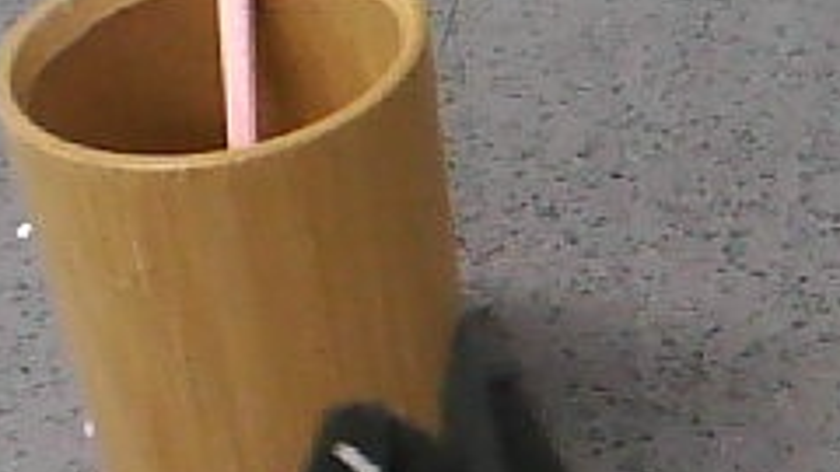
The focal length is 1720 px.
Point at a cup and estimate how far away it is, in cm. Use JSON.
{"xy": [243, 291], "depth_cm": 30.1}
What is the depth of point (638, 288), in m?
0.44
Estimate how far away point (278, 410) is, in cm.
31.7
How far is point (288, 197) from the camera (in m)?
0.29
